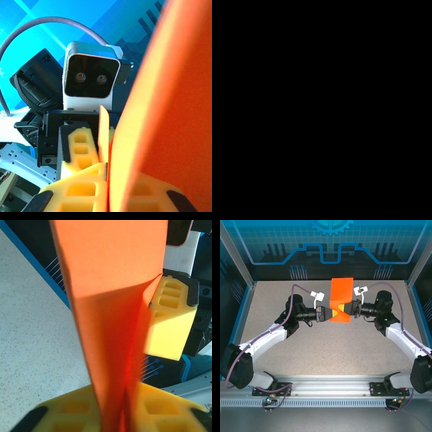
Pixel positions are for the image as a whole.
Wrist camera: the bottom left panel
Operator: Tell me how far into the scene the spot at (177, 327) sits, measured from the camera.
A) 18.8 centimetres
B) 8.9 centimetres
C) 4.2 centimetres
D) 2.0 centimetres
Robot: B
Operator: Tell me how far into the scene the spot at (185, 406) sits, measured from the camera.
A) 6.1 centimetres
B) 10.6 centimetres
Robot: A
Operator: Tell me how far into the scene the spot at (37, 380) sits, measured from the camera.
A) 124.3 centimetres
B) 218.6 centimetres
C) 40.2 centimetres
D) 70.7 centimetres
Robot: C
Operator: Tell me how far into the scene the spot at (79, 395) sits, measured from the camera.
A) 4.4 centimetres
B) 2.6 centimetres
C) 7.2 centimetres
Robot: C
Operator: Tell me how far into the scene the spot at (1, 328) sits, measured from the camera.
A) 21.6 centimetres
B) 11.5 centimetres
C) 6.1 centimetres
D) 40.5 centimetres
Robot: D
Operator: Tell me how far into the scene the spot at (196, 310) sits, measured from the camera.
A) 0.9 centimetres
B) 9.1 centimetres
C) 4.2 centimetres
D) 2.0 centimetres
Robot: B
